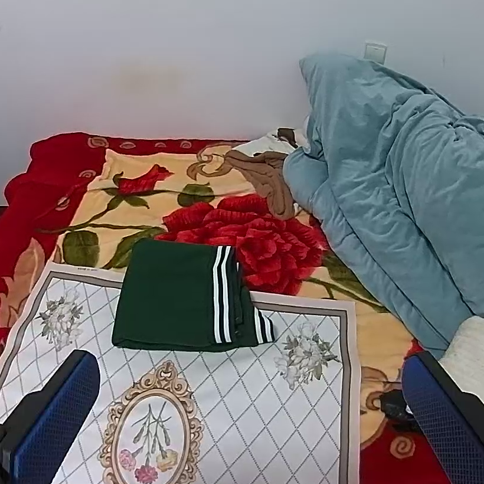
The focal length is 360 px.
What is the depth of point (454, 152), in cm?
73.3
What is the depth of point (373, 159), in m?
0.933
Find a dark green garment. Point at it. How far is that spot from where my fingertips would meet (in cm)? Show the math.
Where the fingertips would meet: pixel (260, 350), depth ≈ 12.9 cm
Dark green garment: pixel (185, 294), depth ≈ 79.7 cm
Ahead = object depth − fingertip depth = 79.7 − 12.9 = 66.8 cm
Right of the fingertips ≈ -16.2 cm
Down from the fingertips ≈ 6.2 cm
Total distance = √(ahead² + right² + down²) = √(66.8² + (-16.2)² + 6.2²) = 69.0 cm
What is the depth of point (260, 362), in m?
0.771
